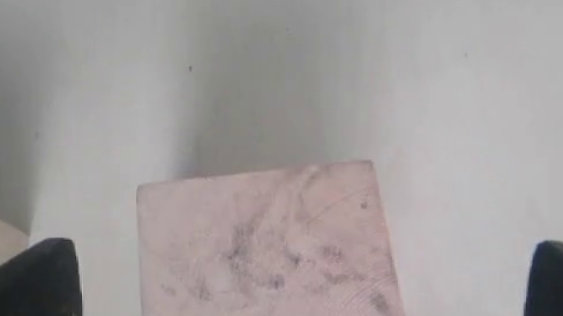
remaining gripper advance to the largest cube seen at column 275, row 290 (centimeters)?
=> 4.3 cm
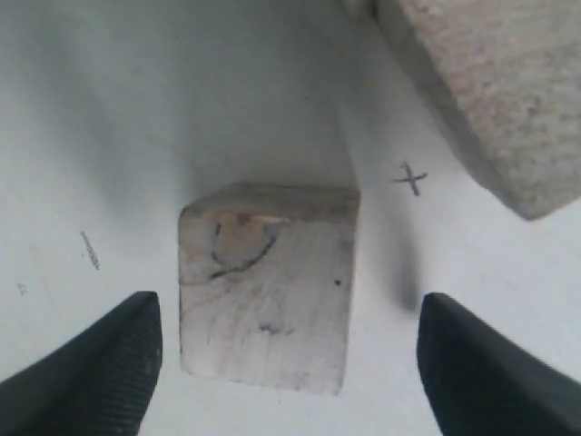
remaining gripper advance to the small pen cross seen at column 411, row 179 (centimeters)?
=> 1.7 cm
